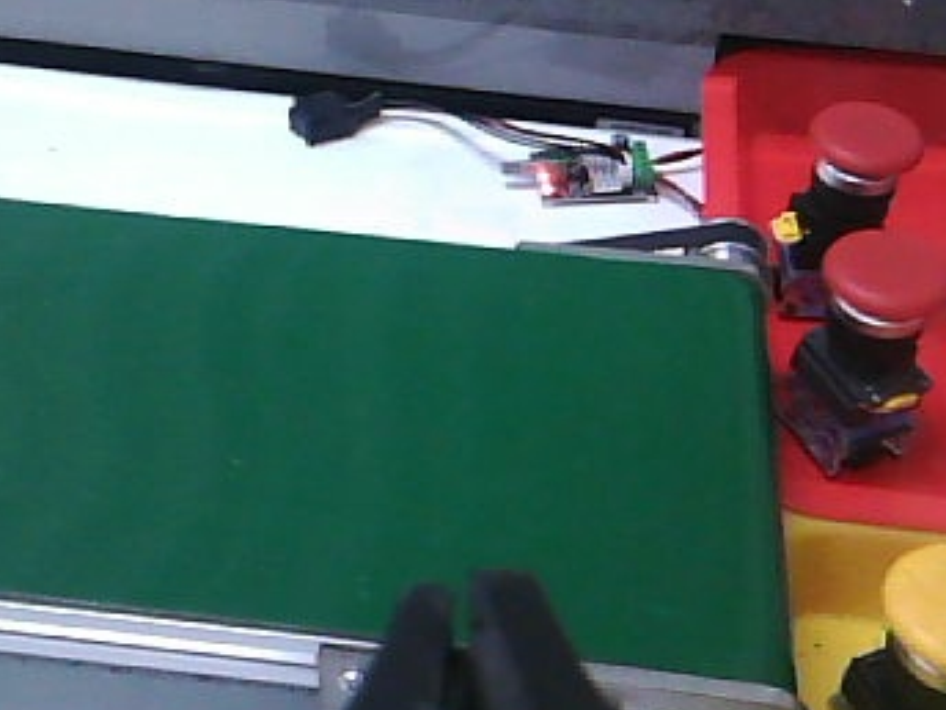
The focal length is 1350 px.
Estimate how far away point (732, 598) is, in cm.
32.5
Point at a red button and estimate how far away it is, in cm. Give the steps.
Position in the image: (867, 141)
Endpoints: (812, 140), (922, 140)
Apparent span = 922 − 812 = 110 px
Real span ≈ 3.6 cm
Distance from the camera = focal length × real span ÷ apparent span = 1350 × 3.6 ÷ 110 = 44.2 cm
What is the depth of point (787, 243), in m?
0.478
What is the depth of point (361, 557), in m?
0.332
